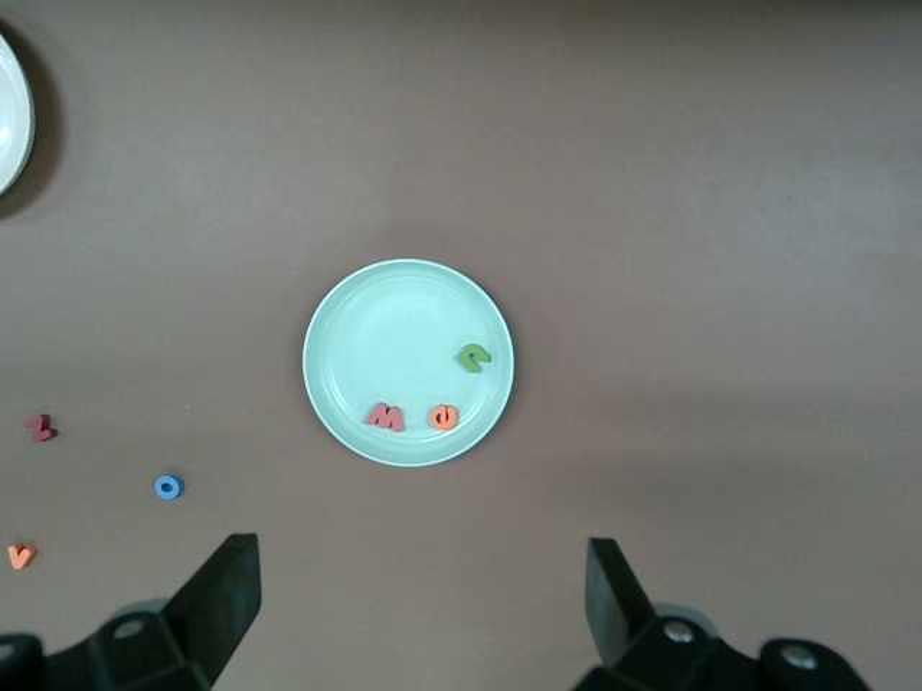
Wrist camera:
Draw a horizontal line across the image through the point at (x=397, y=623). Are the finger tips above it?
yes
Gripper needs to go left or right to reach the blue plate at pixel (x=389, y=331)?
left
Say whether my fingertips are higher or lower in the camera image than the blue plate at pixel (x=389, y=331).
lower
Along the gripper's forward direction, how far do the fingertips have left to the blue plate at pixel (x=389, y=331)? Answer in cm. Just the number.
38.1
